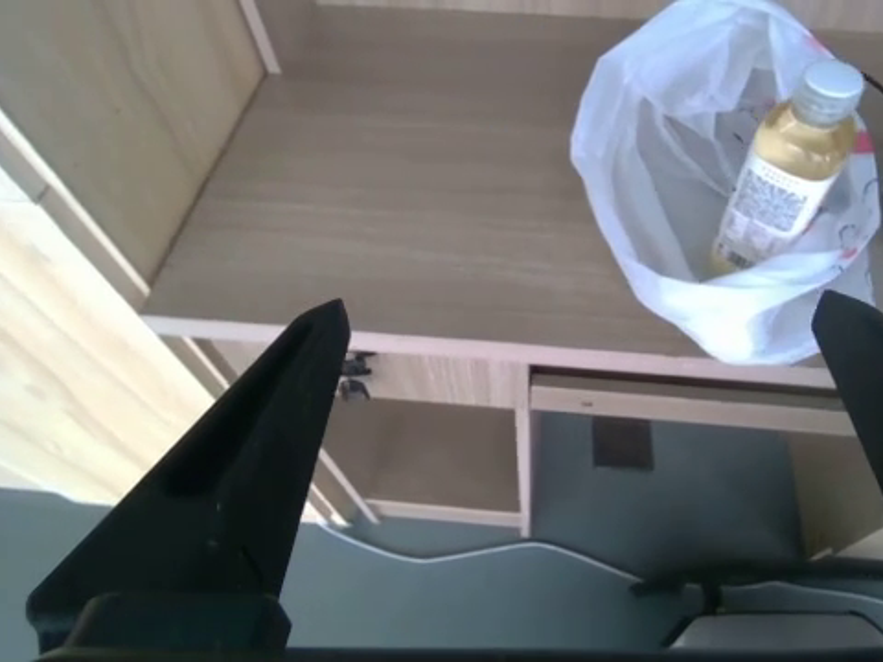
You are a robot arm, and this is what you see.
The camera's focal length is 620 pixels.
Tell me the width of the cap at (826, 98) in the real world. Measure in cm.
3.5
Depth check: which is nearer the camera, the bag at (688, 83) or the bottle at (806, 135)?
bottle
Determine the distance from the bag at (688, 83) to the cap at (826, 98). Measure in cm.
24.2
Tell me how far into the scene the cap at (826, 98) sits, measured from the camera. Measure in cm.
37.4
